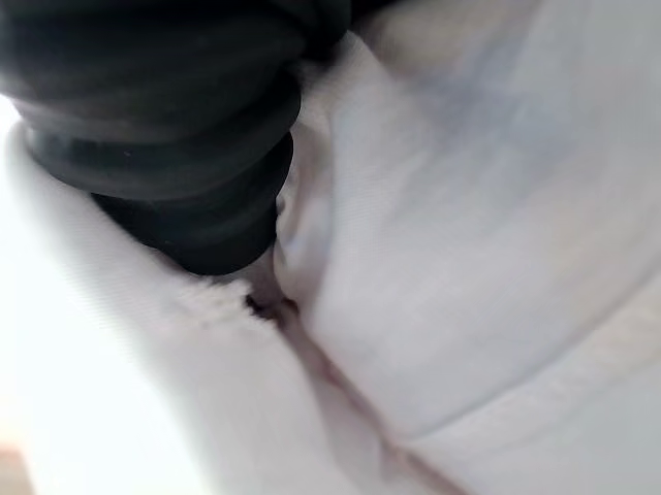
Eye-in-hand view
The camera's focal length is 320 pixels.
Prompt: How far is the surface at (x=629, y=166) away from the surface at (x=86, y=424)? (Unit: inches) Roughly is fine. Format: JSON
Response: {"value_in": 6}

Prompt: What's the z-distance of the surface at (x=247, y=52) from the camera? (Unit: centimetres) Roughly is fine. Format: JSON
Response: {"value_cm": 5}

